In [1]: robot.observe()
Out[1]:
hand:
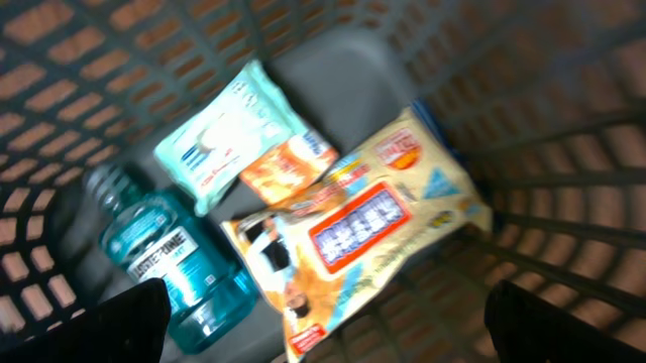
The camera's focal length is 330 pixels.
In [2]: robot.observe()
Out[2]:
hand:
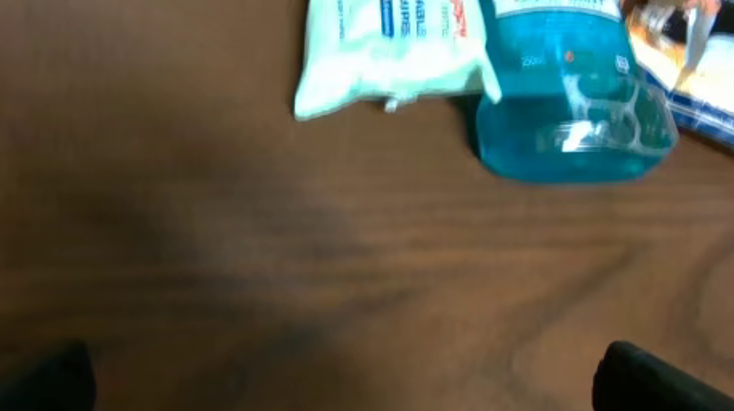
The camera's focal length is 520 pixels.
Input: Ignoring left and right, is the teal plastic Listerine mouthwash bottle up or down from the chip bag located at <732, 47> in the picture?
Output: down
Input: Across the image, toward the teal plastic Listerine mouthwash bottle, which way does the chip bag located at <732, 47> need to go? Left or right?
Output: left
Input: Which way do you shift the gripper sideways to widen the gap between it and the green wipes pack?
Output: left
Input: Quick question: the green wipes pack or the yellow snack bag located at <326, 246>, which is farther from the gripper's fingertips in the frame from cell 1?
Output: the green wipes pack
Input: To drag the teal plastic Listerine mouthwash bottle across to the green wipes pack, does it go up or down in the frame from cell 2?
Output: up
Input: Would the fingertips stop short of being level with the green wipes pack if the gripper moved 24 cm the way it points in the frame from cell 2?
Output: no
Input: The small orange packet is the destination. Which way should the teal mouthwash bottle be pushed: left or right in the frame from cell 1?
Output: right
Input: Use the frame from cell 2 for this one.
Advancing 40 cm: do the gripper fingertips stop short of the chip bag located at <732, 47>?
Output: no
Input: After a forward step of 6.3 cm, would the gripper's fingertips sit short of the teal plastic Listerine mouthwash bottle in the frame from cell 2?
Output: yes
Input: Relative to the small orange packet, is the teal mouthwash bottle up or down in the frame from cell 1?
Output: down
